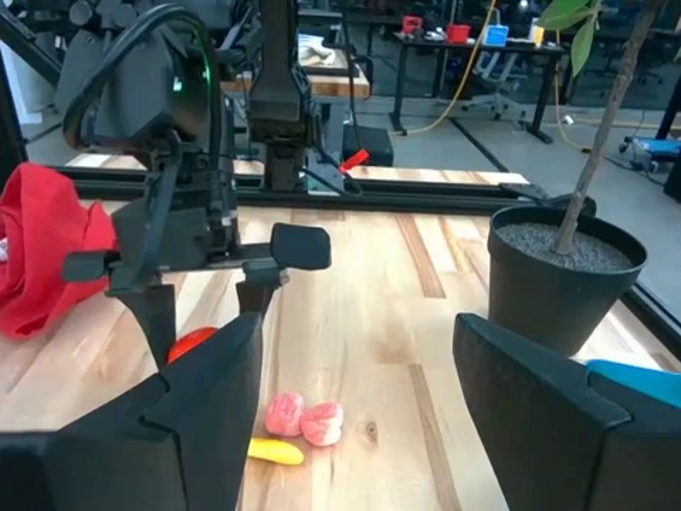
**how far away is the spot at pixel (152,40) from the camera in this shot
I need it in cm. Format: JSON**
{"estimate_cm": 22.9}

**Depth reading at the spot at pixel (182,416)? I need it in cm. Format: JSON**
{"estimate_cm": 6.0}

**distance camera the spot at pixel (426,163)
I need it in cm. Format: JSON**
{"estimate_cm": 322.5}

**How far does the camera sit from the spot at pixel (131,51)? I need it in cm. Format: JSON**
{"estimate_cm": 22.7}

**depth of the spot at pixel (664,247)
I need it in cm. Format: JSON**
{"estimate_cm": 245.5}

